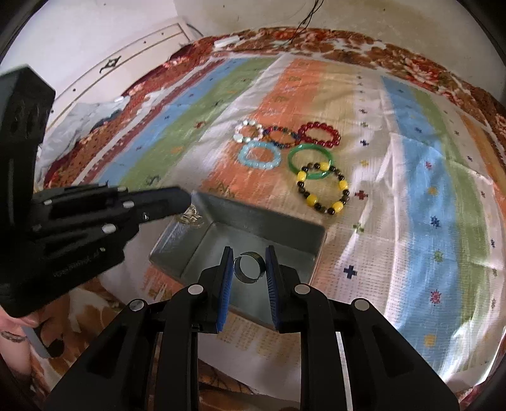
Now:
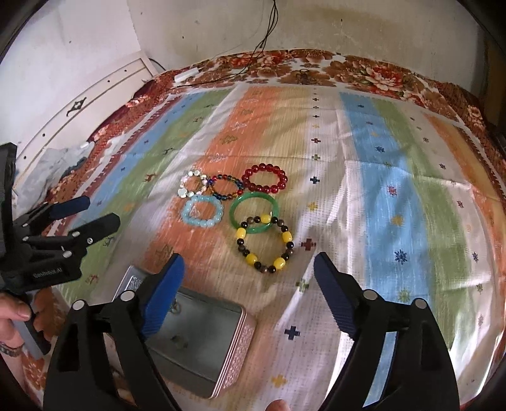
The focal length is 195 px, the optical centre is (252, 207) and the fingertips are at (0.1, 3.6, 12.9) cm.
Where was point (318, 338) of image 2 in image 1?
[372, 279]
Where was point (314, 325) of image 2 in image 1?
[369, 266]
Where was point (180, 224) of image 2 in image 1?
[236, 165]
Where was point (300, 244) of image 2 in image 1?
[354, 194]
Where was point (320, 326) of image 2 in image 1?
[374, 268]
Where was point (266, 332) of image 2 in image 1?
[326, 269]
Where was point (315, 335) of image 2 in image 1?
[370, 277]
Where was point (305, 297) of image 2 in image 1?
[360, 239]
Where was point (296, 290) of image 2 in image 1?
[354, 232]
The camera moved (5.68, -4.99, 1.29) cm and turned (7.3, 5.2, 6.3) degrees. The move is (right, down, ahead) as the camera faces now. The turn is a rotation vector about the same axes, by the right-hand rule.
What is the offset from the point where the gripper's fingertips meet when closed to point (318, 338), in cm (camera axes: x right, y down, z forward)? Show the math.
Match in image 1: (372, 279)
Lens distortion: too large to triangulate
Depth by eye ≈ 16.2 cm
Right of the camera ≈ 7.0 cm
Down from the camera ≈ 13.8 cm
Offset = (right, down, depth) - fingertips = (7.0, 13.8, 16.2) - (0.1, 3.6, 12.9) = (6.9, 10.2, 3.3) cm
Is that point where the fingertips would close? no
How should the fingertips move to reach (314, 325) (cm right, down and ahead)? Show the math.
Match in image 1: (369, 266)
Lens distortion: too large to triangulate
Depth by eye ≈ 17.3 cm
Right of the camera ≈ 6.6 cm
Down from the camera ≈ 12.7 cm
Offset = (right, down, depth) - fingertips = (6.6, 12.7, 17.3) - (0.1, 3.6, 12.9) = (6.5, 9.1, 4.4) cm
Is that point where the fingertips would close? no
